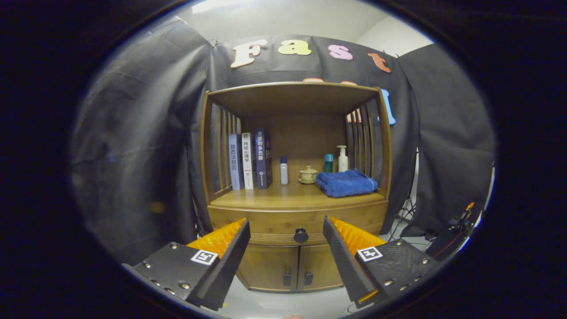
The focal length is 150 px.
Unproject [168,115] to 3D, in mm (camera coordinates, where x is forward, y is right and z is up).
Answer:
(499, -587, 286)

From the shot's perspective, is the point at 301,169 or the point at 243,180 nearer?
the point at 243,180

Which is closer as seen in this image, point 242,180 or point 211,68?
point 242,180

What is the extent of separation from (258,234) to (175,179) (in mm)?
569

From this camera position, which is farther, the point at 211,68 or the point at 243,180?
the point at 211,68

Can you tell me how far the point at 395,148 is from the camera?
0.742 meters

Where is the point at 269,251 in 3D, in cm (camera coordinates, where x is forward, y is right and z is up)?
(37.0, -5.1, -30.5)

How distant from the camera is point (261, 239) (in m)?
0.364

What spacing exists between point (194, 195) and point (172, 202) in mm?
155

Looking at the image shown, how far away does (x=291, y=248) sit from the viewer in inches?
14.42

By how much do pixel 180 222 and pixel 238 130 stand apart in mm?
657

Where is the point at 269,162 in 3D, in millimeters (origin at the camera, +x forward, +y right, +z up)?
(644, -76, 14)

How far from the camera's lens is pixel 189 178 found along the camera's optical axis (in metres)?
0.677

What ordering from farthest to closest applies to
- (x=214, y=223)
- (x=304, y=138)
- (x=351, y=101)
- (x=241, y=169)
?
1. (x=304, y=138)
2. (x=241, y=169)
3. (x=351, y=101)
4. (x=214, y=223)

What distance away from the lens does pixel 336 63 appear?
2.291ft

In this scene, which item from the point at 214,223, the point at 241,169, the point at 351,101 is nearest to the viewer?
the point at 214,223

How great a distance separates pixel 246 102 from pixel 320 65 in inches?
26.04

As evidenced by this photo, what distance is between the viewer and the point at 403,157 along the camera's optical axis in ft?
2.455

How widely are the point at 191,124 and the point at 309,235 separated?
857 mm

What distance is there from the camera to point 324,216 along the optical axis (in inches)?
13.94

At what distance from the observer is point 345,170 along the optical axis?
0.609 meters

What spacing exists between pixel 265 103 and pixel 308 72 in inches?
19.95

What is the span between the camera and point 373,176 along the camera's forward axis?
1.468 feet
